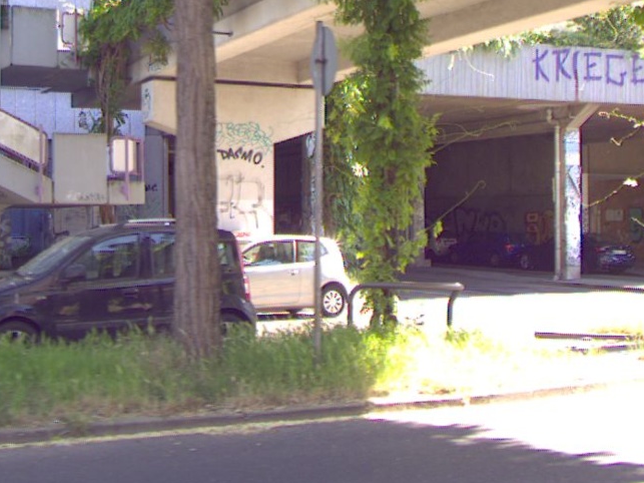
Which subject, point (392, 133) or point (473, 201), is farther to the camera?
point (473, 201)

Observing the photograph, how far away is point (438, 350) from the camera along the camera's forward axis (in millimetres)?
9573

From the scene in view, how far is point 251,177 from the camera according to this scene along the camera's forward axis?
22308 mm

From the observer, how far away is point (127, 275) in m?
10.1

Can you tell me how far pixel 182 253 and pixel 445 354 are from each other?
278 centimetres

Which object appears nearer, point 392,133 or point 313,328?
point 313,328

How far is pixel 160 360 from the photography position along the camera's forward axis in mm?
8103

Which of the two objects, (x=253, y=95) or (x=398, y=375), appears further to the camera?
(x=253, y=95)

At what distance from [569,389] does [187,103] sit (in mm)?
4239

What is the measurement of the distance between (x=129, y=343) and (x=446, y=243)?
35890 mm

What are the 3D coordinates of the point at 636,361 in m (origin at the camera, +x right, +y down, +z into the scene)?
(3.15, 1.15, 10.73)

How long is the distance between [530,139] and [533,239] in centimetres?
529

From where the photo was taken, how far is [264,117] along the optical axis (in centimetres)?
2238

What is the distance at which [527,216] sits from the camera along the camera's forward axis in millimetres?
42386

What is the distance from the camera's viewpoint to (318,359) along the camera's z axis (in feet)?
28.5

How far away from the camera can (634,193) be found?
1752 inches

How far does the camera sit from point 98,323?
8.83m

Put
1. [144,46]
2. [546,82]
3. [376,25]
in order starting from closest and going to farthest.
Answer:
[376,25]
[144,46]
[546,82]

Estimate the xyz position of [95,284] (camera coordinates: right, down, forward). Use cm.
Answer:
(-230, 42, 985)

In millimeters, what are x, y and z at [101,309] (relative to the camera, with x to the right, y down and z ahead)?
(-2222, 662, 9756)

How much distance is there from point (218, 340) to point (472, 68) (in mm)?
18777

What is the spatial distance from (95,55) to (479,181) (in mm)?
26249

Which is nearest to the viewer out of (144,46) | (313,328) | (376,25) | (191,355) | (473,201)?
(191,355)
